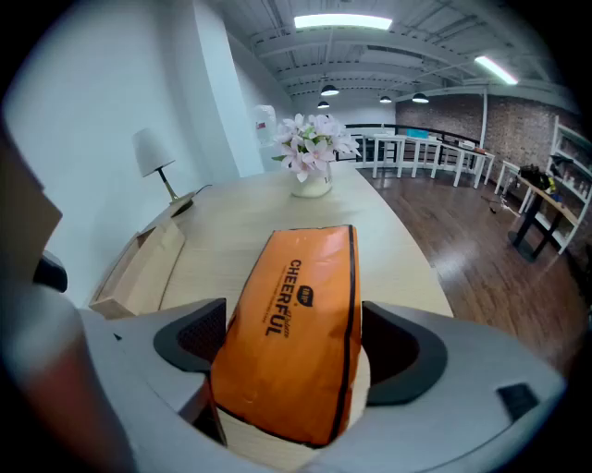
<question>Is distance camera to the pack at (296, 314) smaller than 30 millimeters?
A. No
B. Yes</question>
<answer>A</answer>
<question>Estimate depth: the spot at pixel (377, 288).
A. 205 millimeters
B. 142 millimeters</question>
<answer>B</answer>
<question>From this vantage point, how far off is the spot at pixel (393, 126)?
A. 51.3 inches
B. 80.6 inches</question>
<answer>B</answer>
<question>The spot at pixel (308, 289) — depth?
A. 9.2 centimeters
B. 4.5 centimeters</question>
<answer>A</answer>
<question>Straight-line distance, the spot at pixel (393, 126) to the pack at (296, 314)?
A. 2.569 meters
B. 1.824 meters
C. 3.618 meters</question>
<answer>C</answer>
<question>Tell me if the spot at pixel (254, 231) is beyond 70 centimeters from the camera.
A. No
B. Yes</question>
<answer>A</answer>
